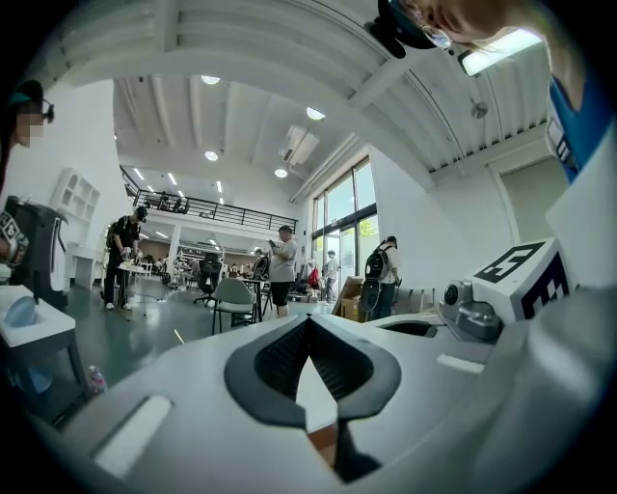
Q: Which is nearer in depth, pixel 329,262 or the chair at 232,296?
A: The chair at 232,296
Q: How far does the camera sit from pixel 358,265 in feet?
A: 12.6 feet
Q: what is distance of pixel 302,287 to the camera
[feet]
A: 17.2 feet
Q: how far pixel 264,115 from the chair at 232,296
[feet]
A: 18.7 feet
